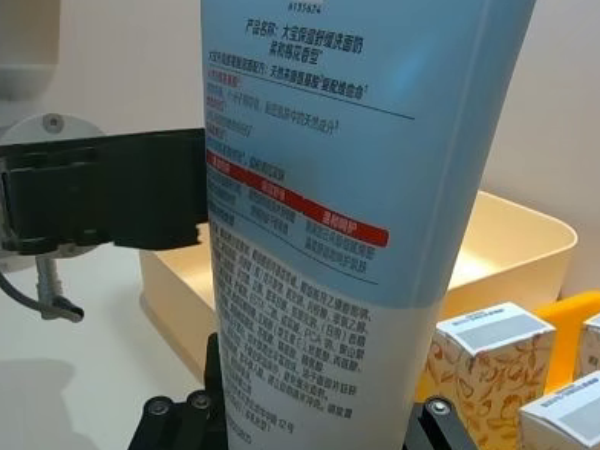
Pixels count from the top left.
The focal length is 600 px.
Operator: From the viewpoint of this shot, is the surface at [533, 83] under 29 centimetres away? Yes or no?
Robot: no
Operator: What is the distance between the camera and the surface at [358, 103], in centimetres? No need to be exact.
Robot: 10 centimetres
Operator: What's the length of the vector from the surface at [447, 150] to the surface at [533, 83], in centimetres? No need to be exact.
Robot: 53 centimetres
